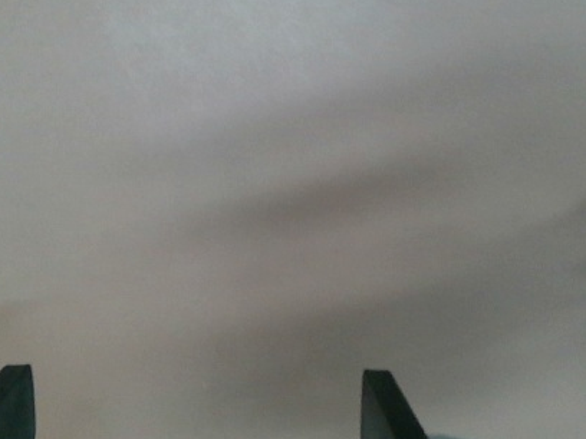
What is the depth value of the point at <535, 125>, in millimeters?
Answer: I'd say 521 millimeters.
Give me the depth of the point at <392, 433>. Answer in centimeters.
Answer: Roughly 12.4 centimeters.
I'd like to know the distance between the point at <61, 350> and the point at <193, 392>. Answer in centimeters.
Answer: Around 14.7 centimeters, point to point.
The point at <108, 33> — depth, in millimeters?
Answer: I'd say 484 millimeters.
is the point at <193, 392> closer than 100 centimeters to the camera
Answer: yep
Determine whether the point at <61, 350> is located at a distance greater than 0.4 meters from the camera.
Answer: yep
